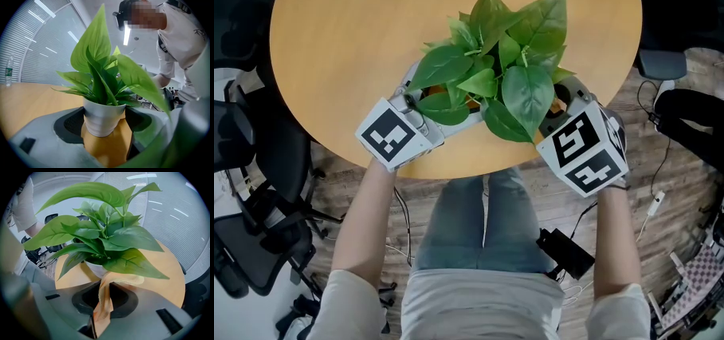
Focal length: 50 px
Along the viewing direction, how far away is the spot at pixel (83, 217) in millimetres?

approximately 942 millimetres

